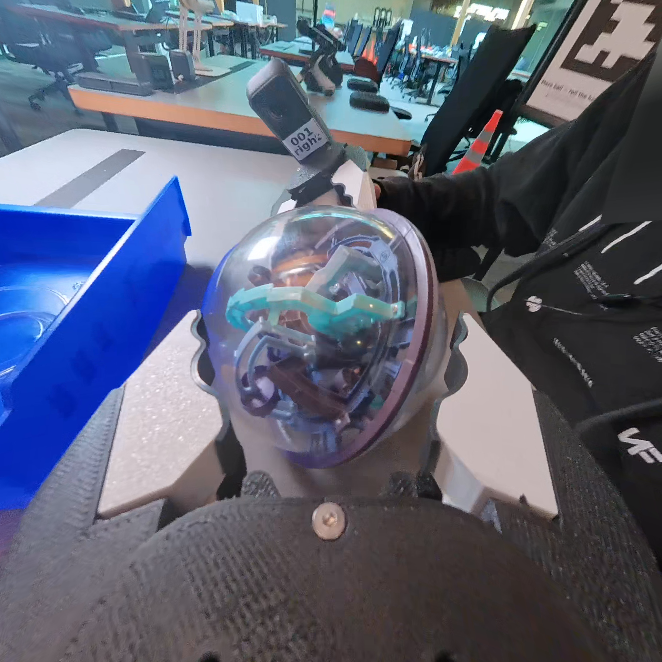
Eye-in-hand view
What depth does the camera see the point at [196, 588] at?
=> 42 millimeters
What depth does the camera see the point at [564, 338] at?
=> 249 millimeters
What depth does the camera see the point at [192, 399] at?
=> 79 millimeters
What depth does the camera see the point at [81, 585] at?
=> 45 millimeters
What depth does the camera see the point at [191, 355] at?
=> 96 millimeters
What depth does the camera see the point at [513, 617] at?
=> 40 millimeters
